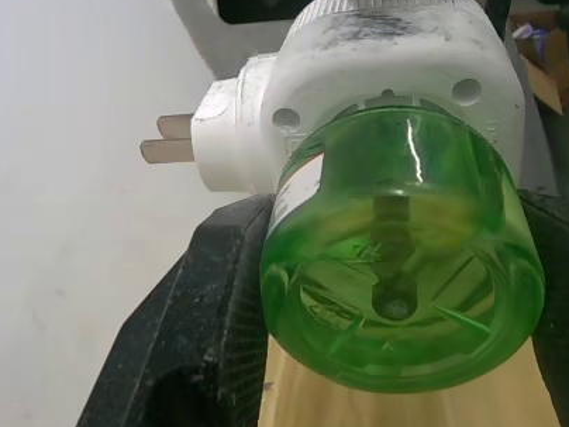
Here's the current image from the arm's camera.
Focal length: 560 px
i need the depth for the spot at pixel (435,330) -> Roughly 81 mm
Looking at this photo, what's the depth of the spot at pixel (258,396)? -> Roughly 79 mm
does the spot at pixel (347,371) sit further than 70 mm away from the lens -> Yes
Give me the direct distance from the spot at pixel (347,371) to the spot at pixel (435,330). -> Roughly 15 mm
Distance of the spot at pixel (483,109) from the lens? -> Roughly 94 mm
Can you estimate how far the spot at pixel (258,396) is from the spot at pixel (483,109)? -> Roughly 59 mm
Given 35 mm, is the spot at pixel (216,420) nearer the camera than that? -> No
